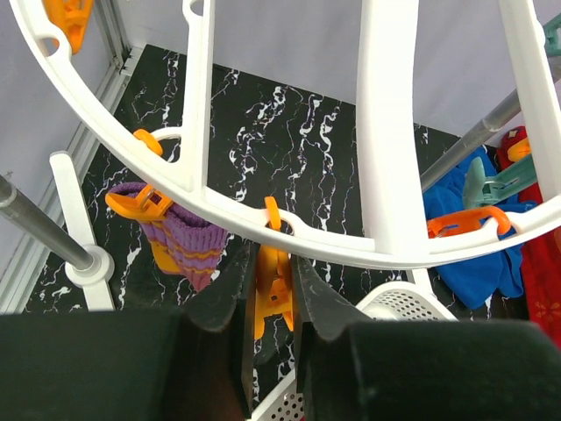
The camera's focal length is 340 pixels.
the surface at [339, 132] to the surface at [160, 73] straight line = 358 mm
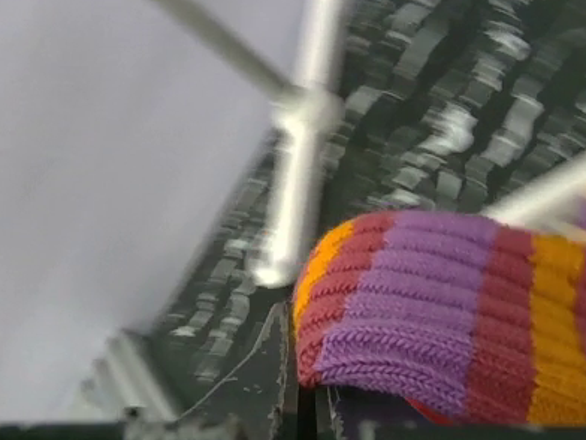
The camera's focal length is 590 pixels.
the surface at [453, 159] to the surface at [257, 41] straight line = 319 mm
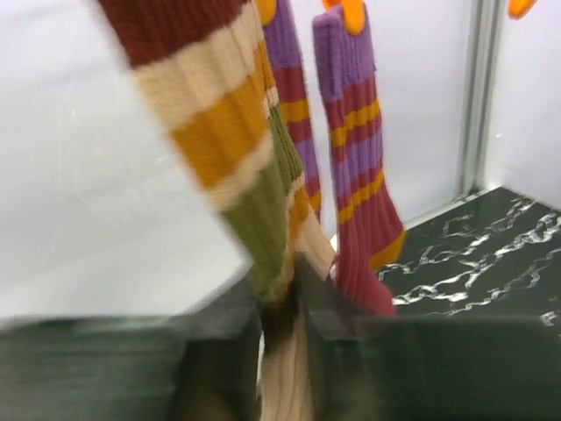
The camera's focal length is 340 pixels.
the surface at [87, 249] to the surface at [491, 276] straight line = 514 mm
